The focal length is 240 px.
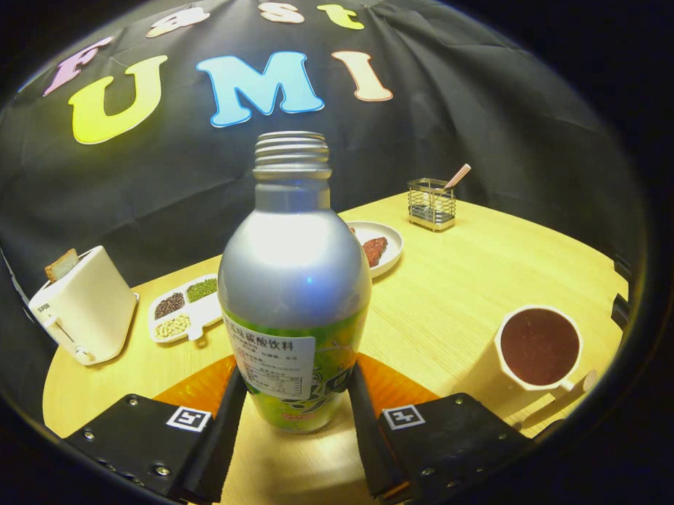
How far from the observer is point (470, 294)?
28.3cm

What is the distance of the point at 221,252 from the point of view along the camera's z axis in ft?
1.87

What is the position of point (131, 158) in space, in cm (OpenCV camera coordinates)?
(-47.7, -27.5, 36.5)

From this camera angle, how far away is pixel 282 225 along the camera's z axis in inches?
3.05

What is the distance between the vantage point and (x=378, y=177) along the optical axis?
2.551 feet

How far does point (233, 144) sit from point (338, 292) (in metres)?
0.60

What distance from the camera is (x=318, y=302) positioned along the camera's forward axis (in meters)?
0.07

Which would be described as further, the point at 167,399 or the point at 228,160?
the point at 228,160

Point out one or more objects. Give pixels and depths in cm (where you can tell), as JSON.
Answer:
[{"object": "little wire holder", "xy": [431, 203]}, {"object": "table", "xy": [465, 281], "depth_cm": 31.0}, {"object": "small white plate", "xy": [394, 254]}, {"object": "white toaster", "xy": [85, 307]}, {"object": "bottle", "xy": [295, 281], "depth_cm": 7.2}, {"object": "orange coaster", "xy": [190, 388], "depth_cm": 7.9}]

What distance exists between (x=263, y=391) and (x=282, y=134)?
0.429 ft

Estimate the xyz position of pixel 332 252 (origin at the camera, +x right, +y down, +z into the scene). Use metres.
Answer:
(-0.001, 0.000, 0.079)

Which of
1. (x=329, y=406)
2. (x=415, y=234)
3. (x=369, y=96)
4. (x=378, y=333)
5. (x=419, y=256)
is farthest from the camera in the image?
(x=369, y=96)

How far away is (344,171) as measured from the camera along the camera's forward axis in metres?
0.70

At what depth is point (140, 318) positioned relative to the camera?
298mm

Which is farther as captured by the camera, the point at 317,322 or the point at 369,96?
the point at 369,96

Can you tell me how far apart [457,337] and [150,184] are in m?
0.68

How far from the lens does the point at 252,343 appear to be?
0.08m

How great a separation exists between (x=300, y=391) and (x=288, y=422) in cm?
5.2
